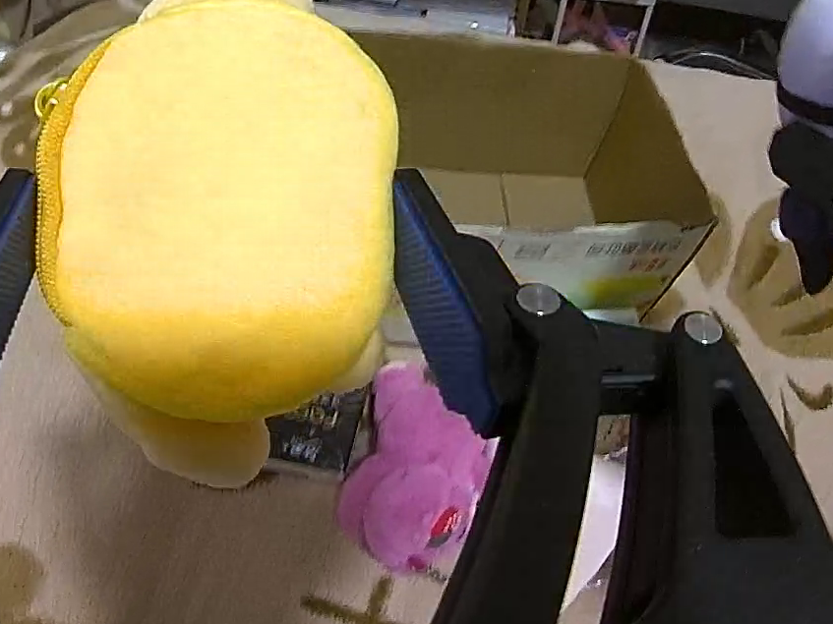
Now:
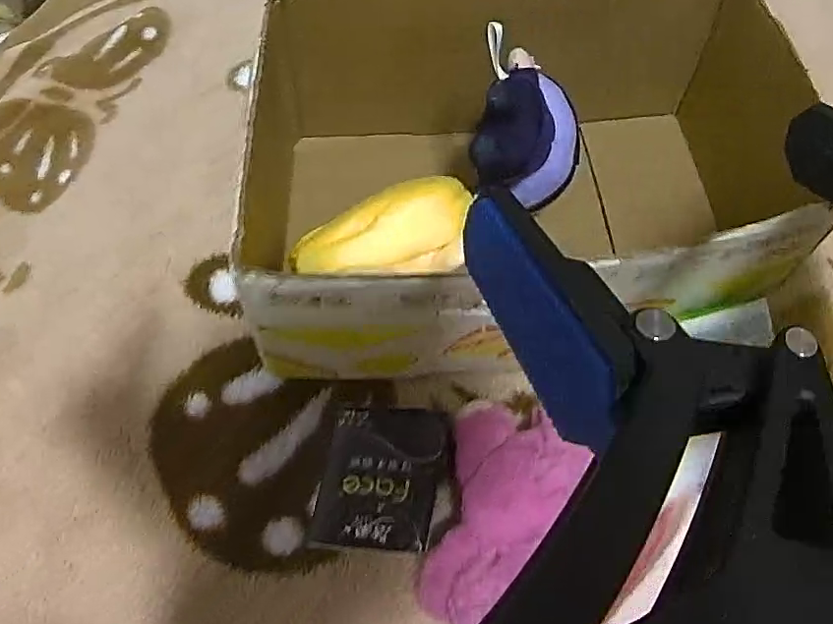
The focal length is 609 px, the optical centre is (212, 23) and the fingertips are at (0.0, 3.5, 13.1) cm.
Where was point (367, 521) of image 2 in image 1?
[300, 441]
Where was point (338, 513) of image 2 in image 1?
[278, 434]
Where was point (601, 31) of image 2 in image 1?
[526, 101]
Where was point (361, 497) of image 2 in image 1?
[298, 422]
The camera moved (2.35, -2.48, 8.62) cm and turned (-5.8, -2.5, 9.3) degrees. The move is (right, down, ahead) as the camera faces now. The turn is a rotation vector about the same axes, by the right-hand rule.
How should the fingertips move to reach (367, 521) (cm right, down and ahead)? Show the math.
In image 1: (300, 441)
Lens distortion: too large to triangulate
Depth ≈ 16.8 cm
Right of the camera ≈ 5.9 cm
Down from the camera ≈ 19.1 cm
Offset = (right, down, depth) − fingertips = (5.9, 19.1, 16.8) − (0.0, 3.5, 13.1) = (5.9, 15.6, 3.7) cm
Between the fingers? no
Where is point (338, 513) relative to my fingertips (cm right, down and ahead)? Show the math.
In image 1: (278, 434)
Lens distortion: too large to triangulate
Depth ≈ 17.3 cm
Right of the camera ≈ 4.8 cm
Down from the camera ≈ 18.9 cm
Offset = (right, down, depth) − fingertips = (4.8, 18.9, 17.3) − (0.0, 3.5, 13.1) = (4.8, 15.4, 4.2) cm
Between the fingers? no
